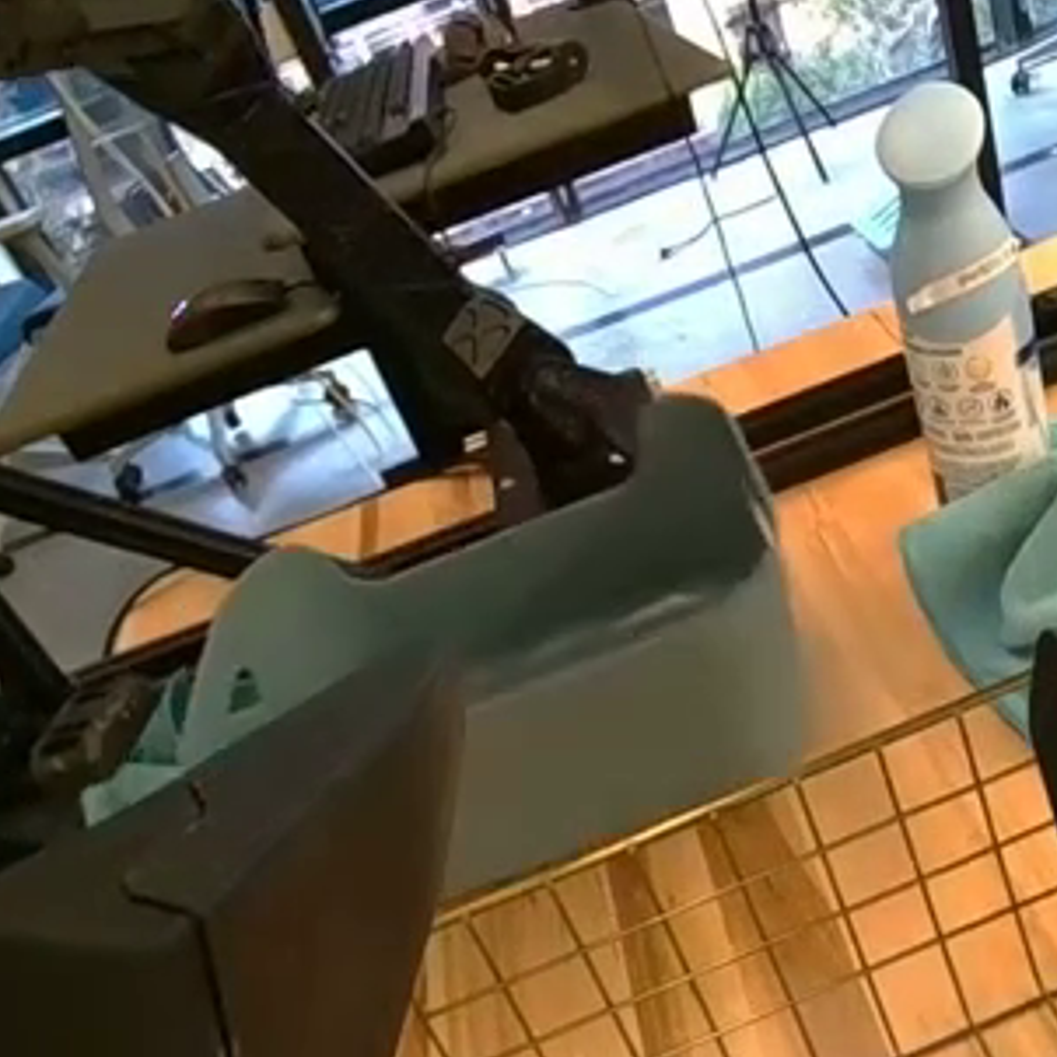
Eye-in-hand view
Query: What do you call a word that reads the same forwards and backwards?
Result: A palindrome
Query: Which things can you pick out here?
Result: I can see a bottle, a plastic bin, a wire grid, a dark robot arm, a keyboard, a computer mouse, a tripod and some teal material.
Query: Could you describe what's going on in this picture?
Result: A tilted view shows a wooden tabletop with a wire grid, a greenish-grey plastic bin, a pale bottle and some teal material, with a dark robot arm reaching in behind them. Further back are desks with a keyboard and a computer mouse, and a tripod stands by large windows.
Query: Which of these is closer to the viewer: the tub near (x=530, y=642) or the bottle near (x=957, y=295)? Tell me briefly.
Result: Looks like the bottle.
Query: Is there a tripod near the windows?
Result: Yes, there is.
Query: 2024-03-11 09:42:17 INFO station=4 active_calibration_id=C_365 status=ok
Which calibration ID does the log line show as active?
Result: The active calibration ID is C_365.
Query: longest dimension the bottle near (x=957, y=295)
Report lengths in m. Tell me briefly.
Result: 0.18 meters or so.
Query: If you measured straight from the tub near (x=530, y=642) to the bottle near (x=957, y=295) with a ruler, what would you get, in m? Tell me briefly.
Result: Somewhere around 0.30 meters.
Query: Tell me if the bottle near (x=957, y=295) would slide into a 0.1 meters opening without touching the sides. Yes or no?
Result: yes
